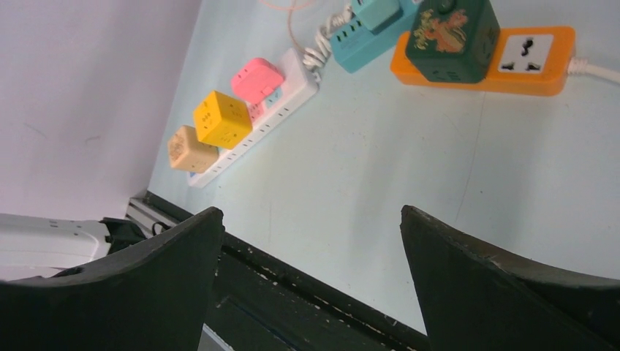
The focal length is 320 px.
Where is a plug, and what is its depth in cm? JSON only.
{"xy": [455, 29], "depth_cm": 24.7}
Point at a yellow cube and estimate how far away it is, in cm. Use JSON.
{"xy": [222, 121], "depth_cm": 44.0}
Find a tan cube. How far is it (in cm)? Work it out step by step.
Pixel: (192, 155)
Opposite edges: (171, 137), (207, 168)
Size in the image = √((207 − 171)² + (168 − 137)²) = 48 px
Actual size ≈ 7.5 cm
Distance = focal length × actual size / size in the image = 320 × 7.5 / 48 = 50.0 cm
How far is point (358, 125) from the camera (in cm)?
40.0
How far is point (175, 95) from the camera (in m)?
0.74
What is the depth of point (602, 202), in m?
0.24
